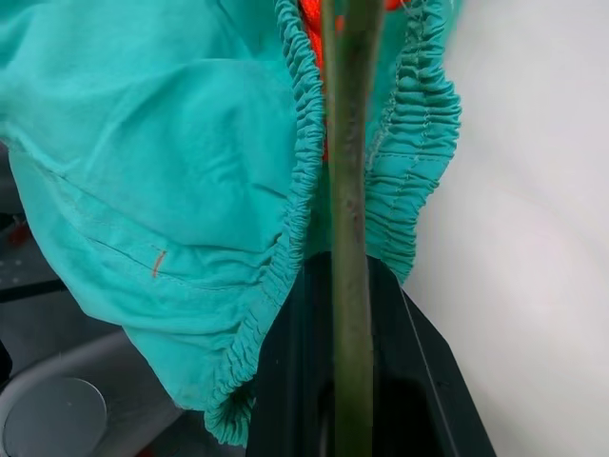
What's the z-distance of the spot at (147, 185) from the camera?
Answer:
About 10.8 centimetres from the camera.
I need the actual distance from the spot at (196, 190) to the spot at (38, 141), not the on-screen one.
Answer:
Approximately 6.0 centimetres.
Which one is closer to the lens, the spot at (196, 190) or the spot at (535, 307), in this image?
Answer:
The spot at (196, 190) is closer.
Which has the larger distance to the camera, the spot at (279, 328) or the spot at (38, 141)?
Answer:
I think the spot at (38, 141).
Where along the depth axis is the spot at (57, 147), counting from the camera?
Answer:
That's 11.6 centimetres.
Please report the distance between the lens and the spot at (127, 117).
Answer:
10.8 centimetres from the camera.
